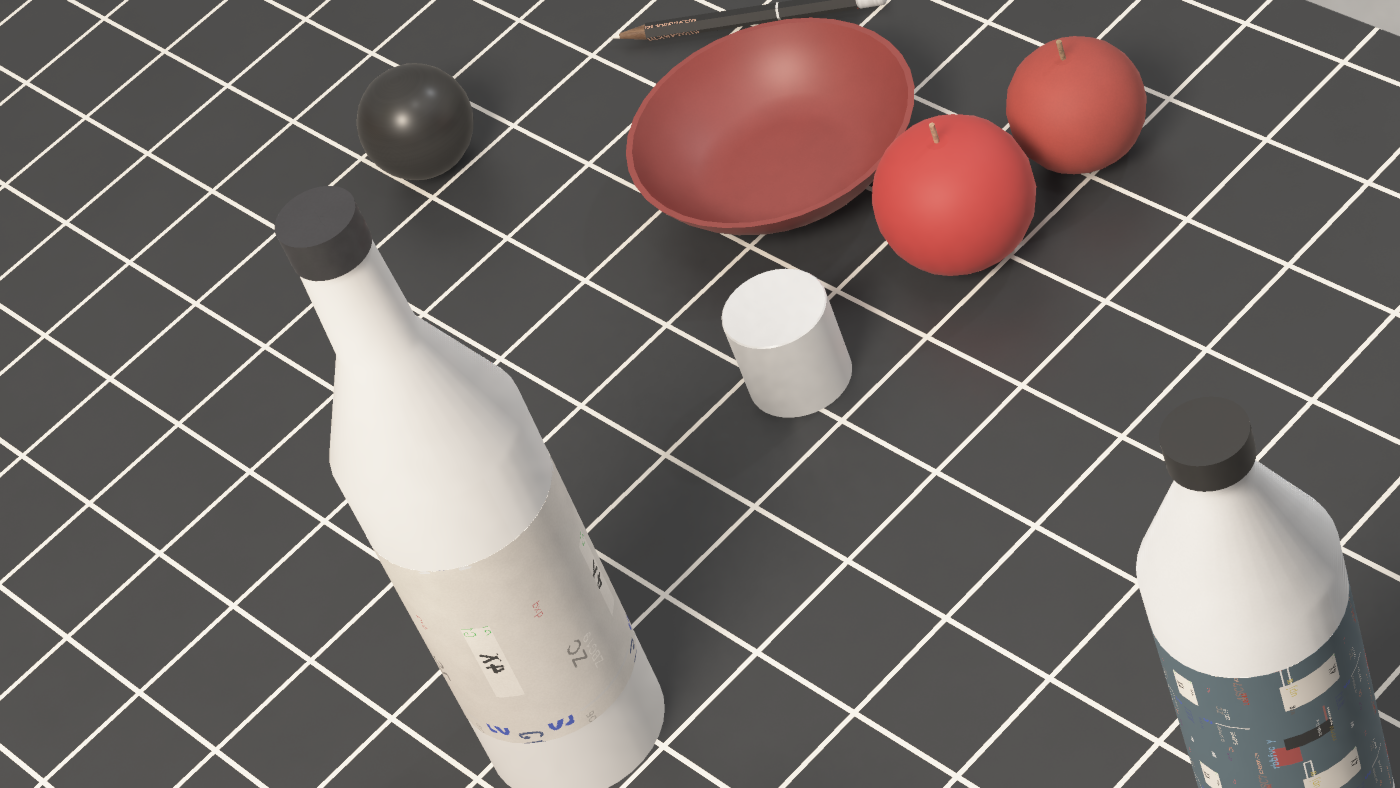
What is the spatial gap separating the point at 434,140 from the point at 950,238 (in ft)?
0.940

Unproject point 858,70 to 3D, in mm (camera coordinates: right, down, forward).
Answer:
(75, -152, 1555)

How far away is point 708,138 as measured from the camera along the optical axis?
5.145 feet

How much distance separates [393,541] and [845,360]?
289 millimetres

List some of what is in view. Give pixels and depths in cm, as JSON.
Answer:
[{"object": "cylinder", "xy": [787, 342], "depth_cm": 140.8}]

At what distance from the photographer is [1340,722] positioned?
3.769 feet

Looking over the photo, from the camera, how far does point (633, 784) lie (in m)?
1.330

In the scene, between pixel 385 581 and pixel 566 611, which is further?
pixel 385 581

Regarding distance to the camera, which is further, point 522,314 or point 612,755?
point 522,314

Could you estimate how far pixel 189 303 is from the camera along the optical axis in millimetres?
1607

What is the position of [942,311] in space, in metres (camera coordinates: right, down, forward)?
(0.107, -0.036, 1.460)

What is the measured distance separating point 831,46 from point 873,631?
338mm

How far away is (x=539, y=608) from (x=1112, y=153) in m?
0.373

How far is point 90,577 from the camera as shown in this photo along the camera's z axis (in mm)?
1499

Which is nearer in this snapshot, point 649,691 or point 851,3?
point 649,691

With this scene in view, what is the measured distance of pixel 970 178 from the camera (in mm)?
1423

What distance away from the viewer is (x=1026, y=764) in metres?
1.282

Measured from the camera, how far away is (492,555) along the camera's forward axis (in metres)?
1.228
